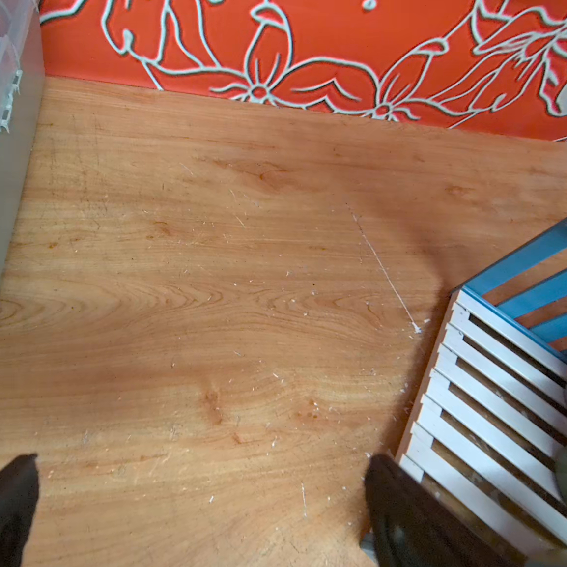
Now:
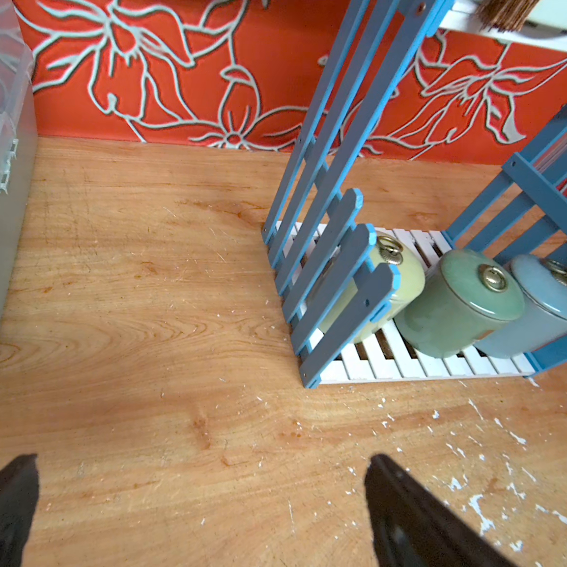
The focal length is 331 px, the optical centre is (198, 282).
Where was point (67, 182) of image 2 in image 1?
[76, 128]
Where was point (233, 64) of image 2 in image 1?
[265, 1]
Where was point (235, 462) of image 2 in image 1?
[247, 439]
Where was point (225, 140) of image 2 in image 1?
[250, 93]
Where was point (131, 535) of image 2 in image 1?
[136, 509]
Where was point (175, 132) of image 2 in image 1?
[195, 80]
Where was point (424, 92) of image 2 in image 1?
[477, 49]
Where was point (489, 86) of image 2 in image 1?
[552, 46]
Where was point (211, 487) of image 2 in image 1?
[220, 464]
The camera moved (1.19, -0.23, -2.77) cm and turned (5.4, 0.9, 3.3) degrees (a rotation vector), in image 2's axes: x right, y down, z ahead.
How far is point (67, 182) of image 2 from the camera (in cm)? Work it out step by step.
Same point in image 1: (76, 128)
Lens distortion: small, but non-square pixels can throw off triangulation
Depth by eye ≈ 45.5 cm
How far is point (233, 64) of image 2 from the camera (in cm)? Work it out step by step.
Same point in image 1: (265, 1)
Lens distortion: small, but non-square pixels can throw off triangulation
Depth by eye ≈ 49.8 cm
